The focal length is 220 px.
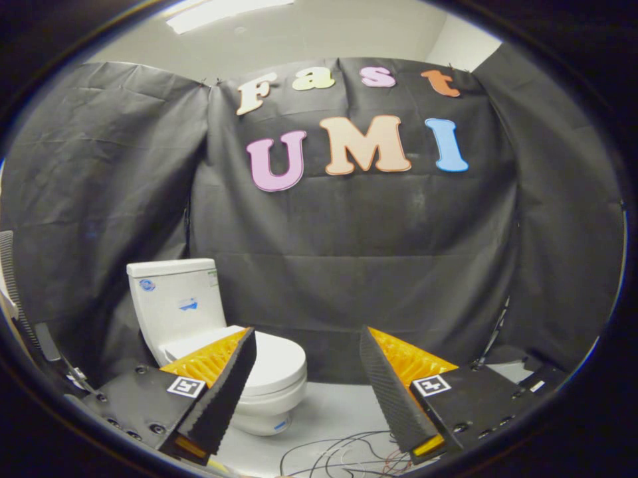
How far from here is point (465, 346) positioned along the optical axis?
674 mm

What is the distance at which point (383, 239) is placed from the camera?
807mm

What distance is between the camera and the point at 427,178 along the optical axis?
29.35 inches

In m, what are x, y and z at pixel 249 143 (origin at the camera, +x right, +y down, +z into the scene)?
(-0.338, -0.548, 0.940)

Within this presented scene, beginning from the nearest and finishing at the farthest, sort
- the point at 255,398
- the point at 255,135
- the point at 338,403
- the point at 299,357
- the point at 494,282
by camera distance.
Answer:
the point at 255,398, the point at 299,357, the point at 338,403, the point at 494,282, the point at 255,135

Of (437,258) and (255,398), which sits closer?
(255,398)

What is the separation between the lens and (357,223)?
826 mm

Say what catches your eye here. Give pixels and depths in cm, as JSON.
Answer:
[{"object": "pale floor", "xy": [335, 405], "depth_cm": 55.5}, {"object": "white toilet", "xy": [195, 313], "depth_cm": 63.5}]

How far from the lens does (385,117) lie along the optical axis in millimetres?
749

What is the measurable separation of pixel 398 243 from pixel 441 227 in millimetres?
192

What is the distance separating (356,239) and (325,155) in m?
0.409

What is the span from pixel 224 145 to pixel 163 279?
0.836 metres

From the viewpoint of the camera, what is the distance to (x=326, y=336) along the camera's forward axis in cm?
83.1

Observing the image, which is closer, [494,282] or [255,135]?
[494,282]

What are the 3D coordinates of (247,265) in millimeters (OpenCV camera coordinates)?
(-319, 136, 929)

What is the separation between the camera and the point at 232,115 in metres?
0.973

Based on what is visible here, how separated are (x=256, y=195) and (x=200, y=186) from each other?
0.349m

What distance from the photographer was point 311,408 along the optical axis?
1.762 feet
